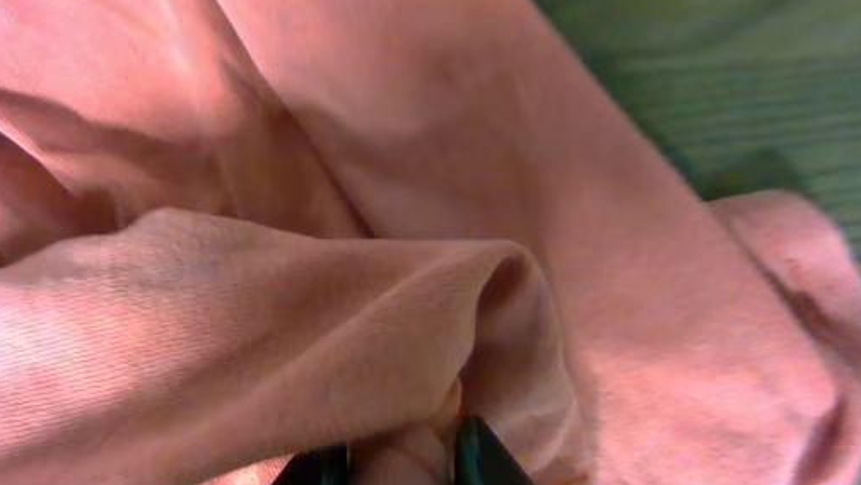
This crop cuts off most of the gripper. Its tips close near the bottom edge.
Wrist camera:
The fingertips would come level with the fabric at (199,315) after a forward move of 1.6 cm.
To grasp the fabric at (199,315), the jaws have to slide left.
